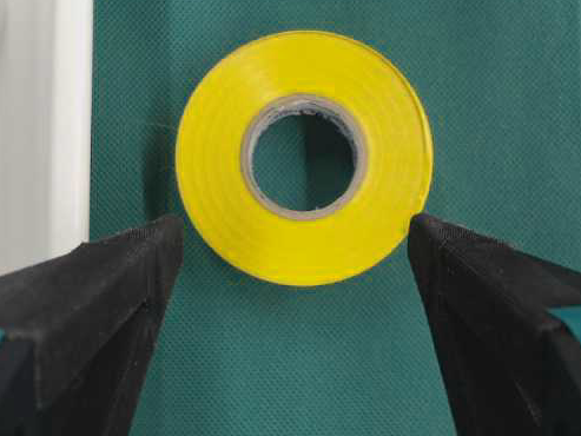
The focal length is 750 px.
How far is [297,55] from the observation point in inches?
8.41

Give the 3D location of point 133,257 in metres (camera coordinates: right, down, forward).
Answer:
(-0.027, 0.007, 0.131)

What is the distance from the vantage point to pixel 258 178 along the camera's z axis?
0.231 meters

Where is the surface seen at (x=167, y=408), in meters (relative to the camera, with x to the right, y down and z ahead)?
(-0.037, 0.058, 0.227)

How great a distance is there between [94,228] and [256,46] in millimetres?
74

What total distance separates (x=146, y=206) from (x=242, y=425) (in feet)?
0.238

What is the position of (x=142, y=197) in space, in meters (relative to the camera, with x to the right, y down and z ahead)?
(-0.046, -0.006, 0.230)

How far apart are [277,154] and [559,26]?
0.097 meters

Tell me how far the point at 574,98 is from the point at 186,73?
12.1 cm

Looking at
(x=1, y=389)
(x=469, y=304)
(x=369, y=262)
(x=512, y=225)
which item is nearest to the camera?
(x=1, y=389)

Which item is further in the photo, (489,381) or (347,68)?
(347,68)

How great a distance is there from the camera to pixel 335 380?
0.228m

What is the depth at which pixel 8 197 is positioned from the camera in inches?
8.93

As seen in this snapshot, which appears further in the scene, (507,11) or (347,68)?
(507,11)

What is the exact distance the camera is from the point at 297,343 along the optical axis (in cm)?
22.8

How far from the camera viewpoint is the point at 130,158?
230mm

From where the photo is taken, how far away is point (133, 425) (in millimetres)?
227

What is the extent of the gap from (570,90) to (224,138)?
0.109 metres

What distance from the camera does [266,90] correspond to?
0.214m

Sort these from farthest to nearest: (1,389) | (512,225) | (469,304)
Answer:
(512,225) → (469,304) → (1,389)

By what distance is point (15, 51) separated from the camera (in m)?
0.229

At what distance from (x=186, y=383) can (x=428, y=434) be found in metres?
0.074

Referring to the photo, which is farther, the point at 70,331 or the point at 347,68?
the point at 347,68
